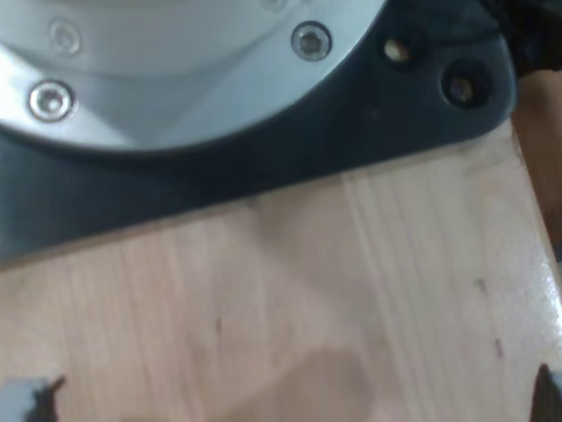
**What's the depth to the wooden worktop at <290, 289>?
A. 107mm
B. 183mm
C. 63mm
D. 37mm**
B.

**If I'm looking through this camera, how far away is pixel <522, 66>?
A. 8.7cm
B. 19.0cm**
B.

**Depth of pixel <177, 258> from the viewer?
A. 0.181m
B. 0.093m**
A.

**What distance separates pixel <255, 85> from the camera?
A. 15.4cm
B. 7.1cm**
A.

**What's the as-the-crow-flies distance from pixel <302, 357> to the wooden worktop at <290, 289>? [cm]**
1.5cm

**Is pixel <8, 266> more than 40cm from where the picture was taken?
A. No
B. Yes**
A.

